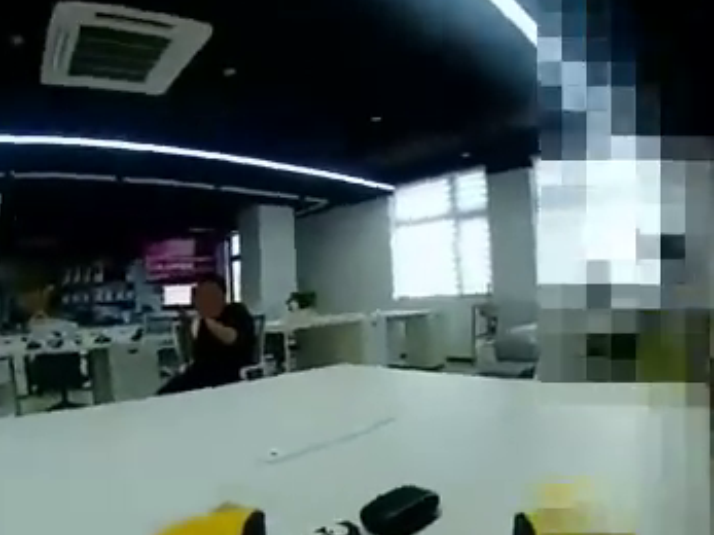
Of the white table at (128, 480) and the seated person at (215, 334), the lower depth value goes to the white table.
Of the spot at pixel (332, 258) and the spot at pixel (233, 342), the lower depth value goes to the spot at pixel (233, 342).
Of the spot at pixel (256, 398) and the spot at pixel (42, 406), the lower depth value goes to the spot at pixel (256, 398).
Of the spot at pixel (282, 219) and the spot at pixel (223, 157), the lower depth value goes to the spot at pixel (223, 157).
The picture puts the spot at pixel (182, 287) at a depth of 3.21 metres.
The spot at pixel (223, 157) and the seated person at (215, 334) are 2.25 metres apart.
